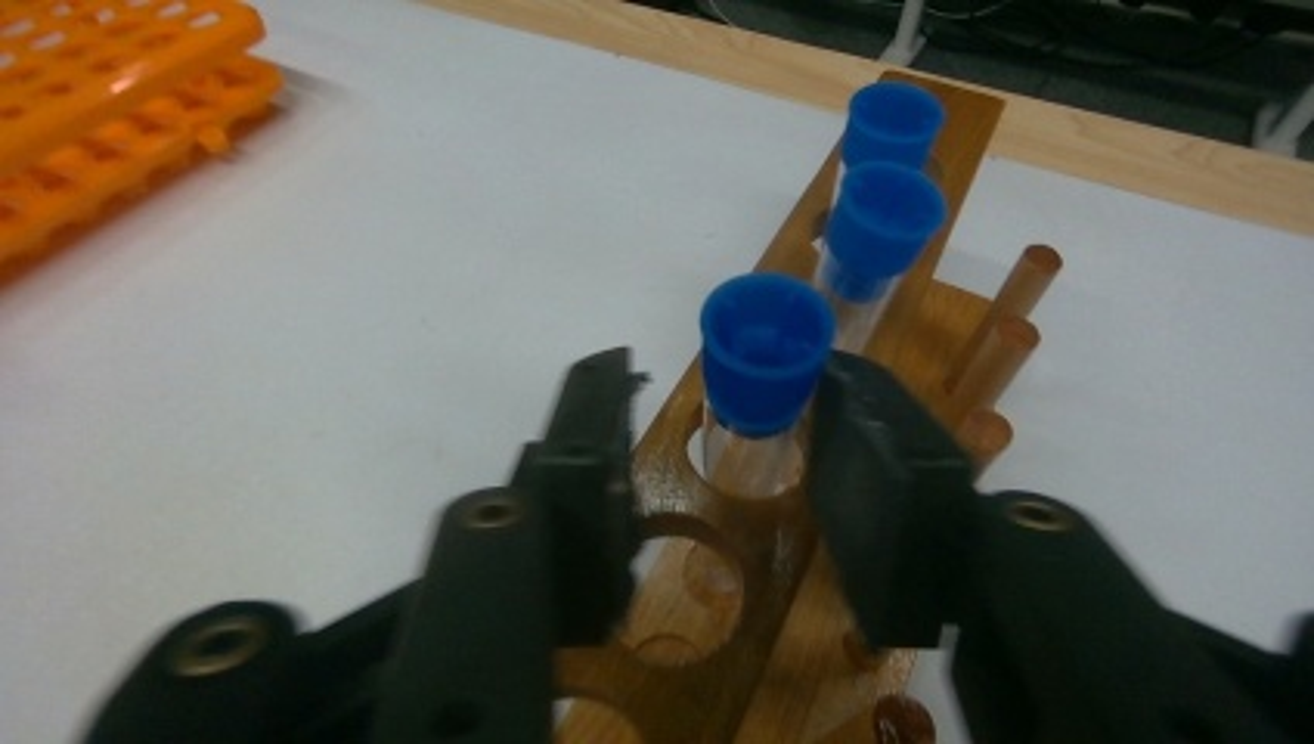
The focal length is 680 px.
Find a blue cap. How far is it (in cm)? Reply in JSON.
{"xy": [770, 320], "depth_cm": 7.9}
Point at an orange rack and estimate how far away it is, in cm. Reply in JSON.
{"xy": [134, 82], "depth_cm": 27.1}
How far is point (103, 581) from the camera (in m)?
0.19
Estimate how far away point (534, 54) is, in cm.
37.0
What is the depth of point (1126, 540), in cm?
19.7
